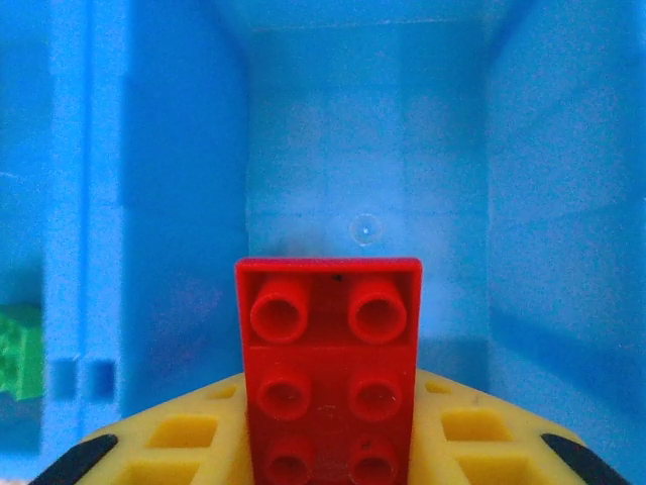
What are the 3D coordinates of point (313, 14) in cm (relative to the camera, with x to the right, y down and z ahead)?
(-0.6, -11.8, 20.2)

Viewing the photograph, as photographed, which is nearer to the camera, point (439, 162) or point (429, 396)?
point (429, 396)

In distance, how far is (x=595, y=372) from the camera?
0.381 feet

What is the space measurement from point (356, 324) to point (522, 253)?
12.6cm

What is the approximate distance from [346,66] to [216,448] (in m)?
0.20

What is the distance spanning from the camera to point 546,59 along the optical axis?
0.14m

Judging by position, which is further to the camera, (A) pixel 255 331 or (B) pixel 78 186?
(B) pixel 78 186

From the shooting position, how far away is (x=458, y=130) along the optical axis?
0.670 feet

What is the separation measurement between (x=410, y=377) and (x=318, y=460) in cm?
2.4

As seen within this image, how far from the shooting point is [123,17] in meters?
0.11

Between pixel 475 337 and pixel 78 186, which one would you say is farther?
pixel 475 337

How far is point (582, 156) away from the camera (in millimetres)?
122

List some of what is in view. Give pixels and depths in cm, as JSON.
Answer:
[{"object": "red brick", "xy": [329, 344], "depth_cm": 6.7}]

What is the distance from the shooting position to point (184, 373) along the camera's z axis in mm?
138

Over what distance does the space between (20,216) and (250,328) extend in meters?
0.23

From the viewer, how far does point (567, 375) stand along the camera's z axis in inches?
5.11

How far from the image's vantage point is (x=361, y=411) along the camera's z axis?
0.220 ft

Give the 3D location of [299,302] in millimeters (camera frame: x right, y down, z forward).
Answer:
(-4, 10, 63)
